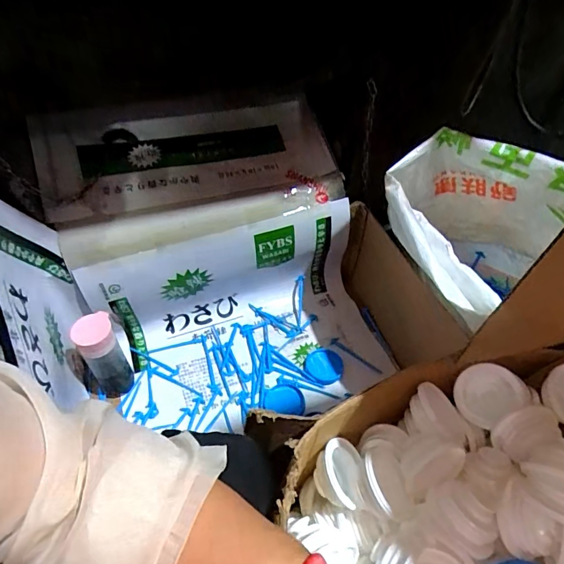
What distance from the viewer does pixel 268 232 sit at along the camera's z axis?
0.823 meters

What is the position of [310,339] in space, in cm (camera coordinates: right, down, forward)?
(6.4, 12.8, 92.3)

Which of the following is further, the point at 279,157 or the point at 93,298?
the point at 279,157

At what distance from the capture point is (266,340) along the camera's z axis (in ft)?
3.010

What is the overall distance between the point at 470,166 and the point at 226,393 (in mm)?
669

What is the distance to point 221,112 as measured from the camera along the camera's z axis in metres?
0.789

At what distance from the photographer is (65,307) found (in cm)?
74.1

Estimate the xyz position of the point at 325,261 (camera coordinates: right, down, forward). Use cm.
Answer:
(10.1, -4.8, 96.7)

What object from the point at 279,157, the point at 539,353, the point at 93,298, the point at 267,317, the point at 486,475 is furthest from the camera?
the point at 267,317

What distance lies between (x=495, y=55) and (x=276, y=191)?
0.477 meters

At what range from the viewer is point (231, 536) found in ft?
0.847

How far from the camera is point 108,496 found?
0.267 metres

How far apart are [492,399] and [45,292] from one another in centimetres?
69.4

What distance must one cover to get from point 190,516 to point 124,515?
41 mm

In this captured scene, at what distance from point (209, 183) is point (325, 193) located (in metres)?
0.241

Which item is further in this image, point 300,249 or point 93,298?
point 300,249

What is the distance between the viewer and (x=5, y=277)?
23.30 inches

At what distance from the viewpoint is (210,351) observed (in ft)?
2.927

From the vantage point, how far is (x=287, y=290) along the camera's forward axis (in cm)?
97.0

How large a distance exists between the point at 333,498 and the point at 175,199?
0.550 m

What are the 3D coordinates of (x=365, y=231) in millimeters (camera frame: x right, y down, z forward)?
(191, -116, 946)

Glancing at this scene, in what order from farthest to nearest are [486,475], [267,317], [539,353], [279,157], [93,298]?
1. [267,317]
2. [279,157]
3. [93,298]
4. [539,353]
5. [486,475]

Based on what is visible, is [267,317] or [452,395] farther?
[267,317]
